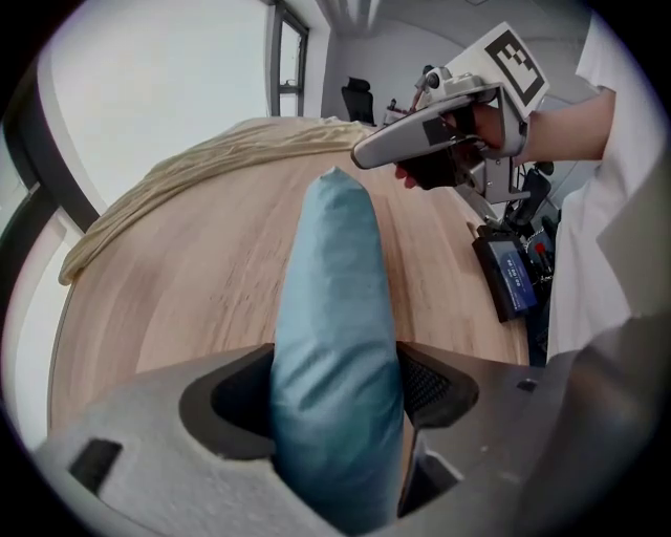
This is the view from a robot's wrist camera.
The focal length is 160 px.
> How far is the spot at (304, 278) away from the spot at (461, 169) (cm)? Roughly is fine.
19
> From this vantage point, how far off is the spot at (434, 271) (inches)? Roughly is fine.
6
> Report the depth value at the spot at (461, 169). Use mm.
128
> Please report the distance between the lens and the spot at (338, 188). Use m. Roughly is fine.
0.10
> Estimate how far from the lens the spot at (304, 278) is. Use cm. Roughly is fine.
8
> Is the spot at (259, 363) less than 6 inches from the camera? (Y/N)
Y
